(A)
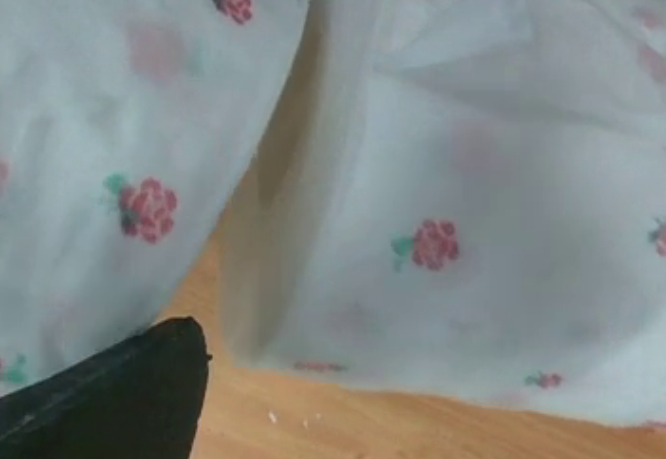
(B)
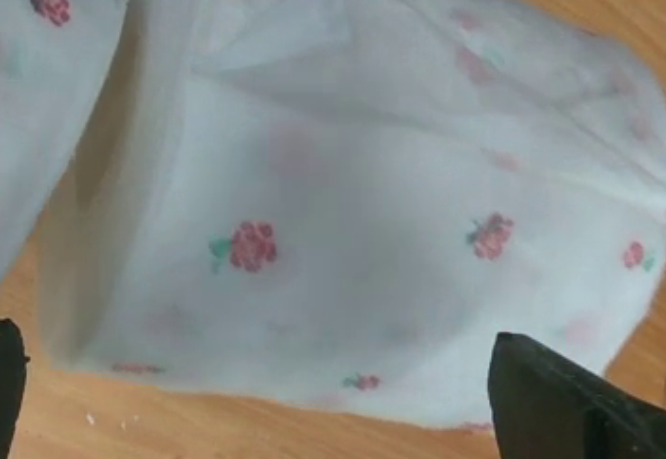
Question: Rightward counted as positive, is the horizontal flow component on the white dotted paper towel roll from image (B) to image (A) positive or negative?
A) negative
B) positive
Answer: B)

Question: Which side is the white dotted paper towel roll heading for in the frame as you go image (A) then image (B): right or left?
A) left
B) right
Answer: A)

